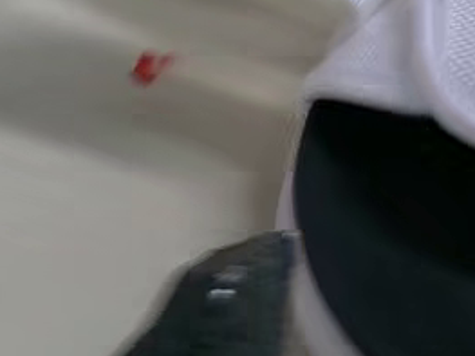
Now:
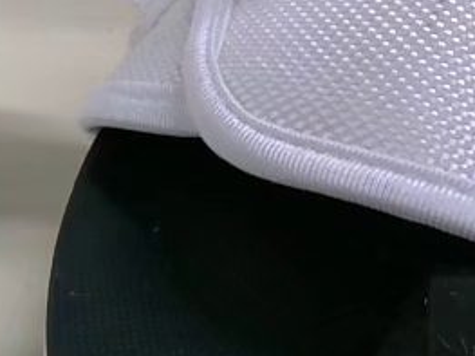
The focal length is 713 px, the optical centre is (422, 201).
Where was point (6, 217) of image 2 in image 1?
[233, 76]
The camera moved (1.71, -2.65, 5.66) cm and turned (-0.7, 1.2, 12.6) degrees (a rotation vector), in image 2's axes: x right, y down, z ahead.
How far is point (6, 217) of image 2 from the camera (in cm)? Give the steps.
Match in image 1: (233, 76)
Lens distortion: too large to triangulate
Estimated depth: about 13.2 cm
